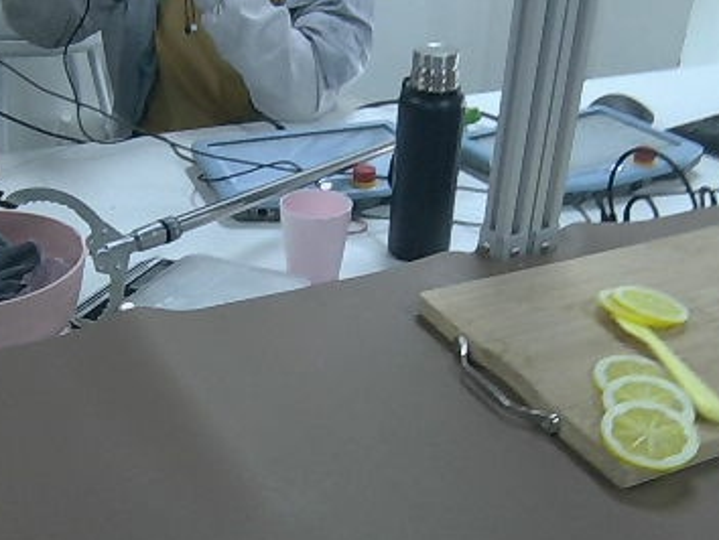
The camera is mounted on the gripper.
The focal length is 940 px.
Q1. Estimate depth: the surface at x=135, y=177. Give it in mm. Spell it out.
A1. one thousand two hundred thirty-three millimetres

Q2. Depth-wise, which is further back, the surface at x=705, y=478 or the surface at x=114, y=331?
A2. the surface at x=114, y=331

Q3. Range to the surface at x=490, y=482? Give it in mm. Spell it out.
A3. five hundred sixty-nine millimetres

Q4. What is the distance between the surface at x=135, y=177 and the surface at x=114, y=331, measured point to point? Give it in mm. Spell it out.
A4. five hundred seventy-five millimetres

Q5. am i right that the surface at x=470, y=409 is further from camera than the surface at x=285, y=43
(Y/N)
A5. N

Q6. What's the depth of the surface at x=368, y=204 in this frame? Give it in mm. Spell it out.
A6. one thousand one hundred fifty-one millimetres

